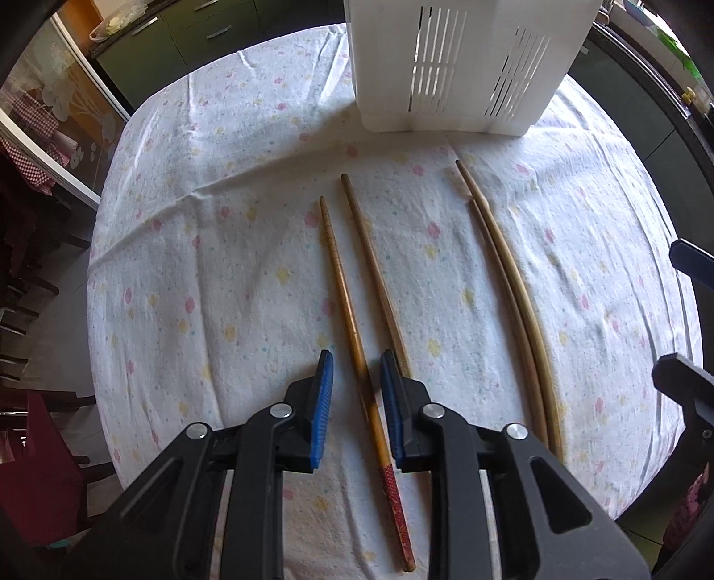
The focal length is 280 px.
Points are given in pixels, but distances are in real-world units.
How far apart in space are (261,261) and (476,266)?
0.117m

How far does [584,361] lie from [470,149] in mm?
158

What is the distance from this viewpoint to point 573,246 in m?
0.139

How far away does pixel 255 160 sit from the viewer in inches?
6.39

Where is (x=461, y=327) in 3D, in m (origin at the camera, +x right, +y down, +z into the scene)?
(0.054, 0.018, 0.132)

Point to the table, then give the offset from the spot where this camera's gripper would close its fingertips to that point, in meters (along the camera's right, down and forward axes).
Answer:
(188, 250), offset (-0.105, -0.062, 0.019)

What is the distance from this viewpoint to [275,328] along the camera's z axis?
13.6cm

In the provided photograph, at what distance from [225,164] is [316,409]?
0.172 metres

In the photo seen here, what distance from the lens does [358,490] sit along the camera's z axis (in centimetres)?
11.4

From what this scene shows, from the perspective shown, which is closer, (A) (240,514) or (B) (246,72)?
(A) (240,514)

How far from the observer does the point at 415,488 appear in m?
0.113

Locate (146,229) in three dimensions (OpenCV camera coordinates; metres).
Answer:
(-0.155, -0.047, 0.157)

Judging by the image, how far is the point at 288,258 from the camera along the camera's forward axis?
0.472 feet

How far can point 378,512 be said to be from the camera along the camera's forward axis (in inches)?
4.32

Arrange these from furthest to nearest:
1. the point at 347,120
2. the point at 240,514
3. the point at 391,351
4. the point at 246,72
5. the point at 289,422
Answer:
the point at 246,72
the point at 347,120
the point at 391,351
the point at 289,422
the point at 240,514

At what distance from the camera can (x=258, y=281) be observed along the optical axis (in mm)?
142

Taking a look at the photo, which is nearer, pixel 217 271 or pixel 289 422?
pixel 289 422

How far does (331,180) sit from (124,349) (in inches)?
7.10
